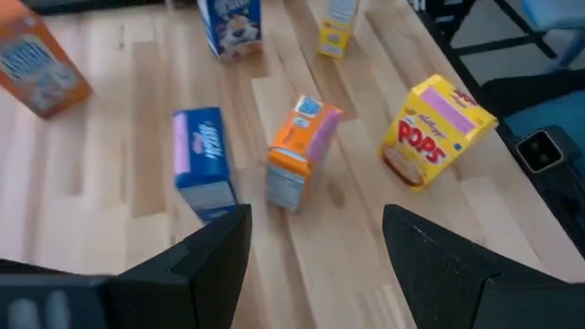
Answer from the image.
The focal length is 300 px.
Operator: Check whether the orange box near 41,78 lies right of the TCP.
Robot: no
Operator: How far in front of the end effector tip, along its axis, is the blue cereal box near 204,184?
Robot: 0.114m
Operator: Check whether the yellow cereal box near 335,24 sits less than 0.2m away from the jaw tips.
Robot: no
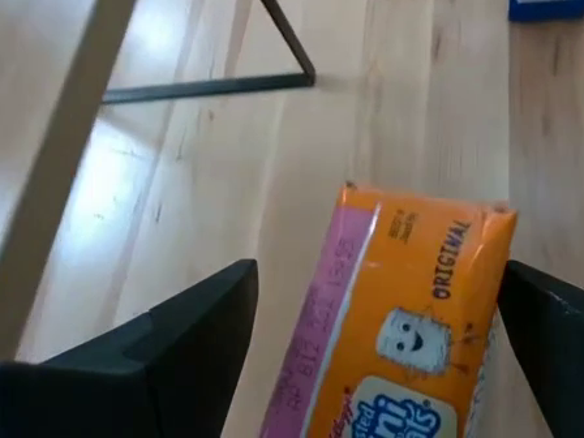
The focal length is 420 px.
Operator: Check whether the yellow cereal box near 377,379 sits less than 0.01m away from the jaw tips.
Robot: no
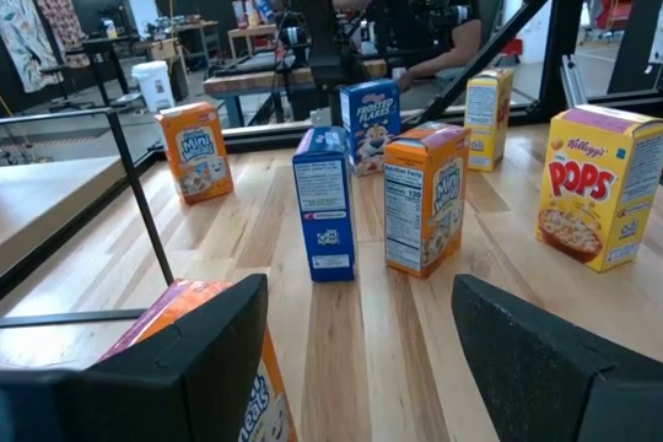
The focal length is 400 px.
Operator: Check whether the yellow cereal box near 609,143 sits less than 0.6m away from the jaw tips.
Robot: yes
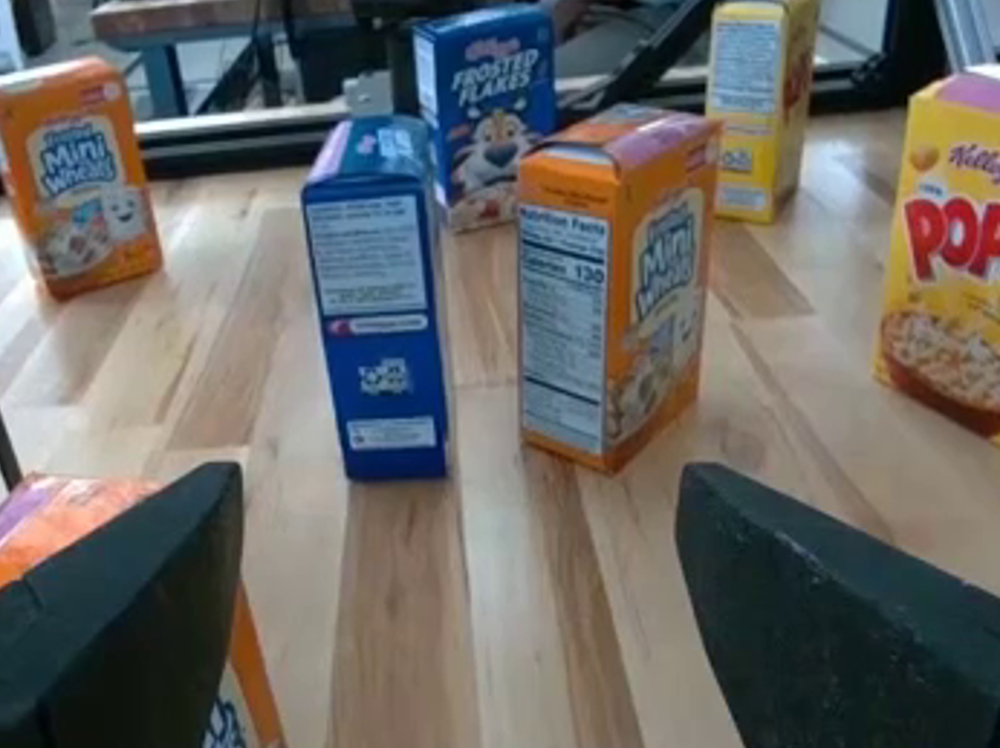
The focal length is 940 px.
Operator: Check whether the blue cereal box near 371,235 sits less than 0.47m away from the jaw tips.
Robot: yes
